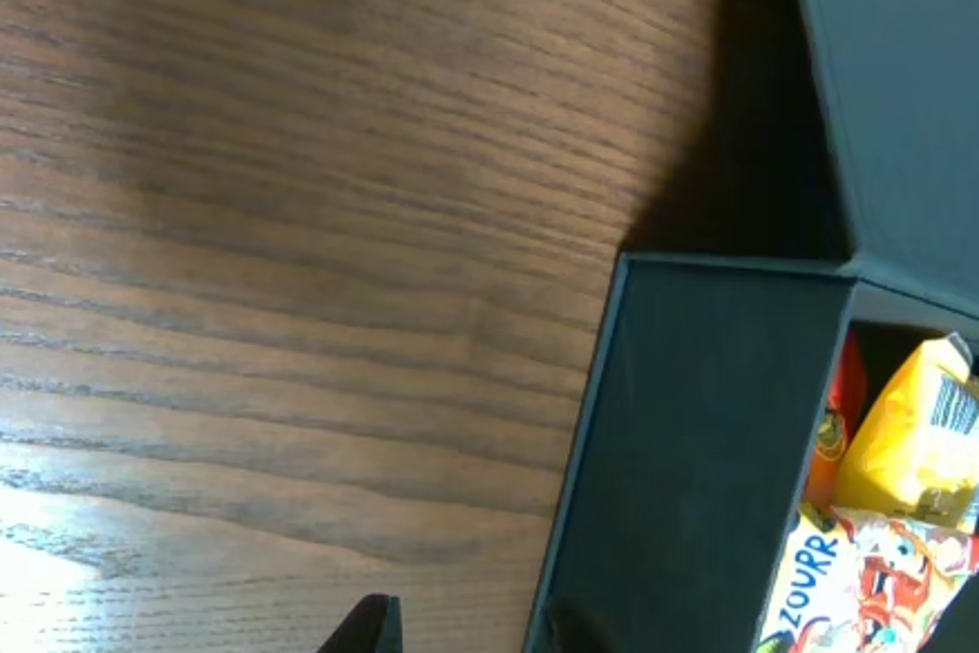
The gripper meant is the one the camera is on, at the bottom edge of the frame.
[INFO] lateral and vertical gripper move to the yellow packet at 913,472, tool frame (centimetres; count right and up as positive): +15.1, -6.4
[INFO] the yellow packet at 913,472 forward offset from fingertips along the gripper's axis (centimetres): 13.3
